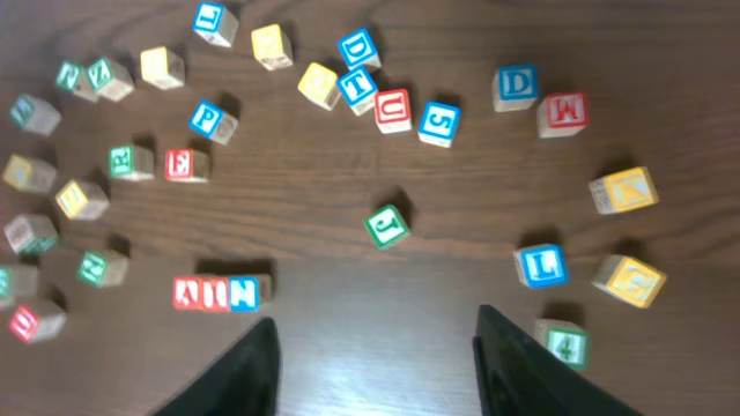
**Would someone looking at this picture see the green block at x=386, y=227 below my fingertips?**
no

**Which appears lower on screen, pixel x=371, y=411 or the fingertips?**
pixel x=371, y=411

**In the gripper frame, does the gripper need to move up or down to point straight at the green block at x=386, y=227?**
down

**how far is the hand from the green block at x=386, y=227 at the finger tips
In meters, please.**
0.239 m

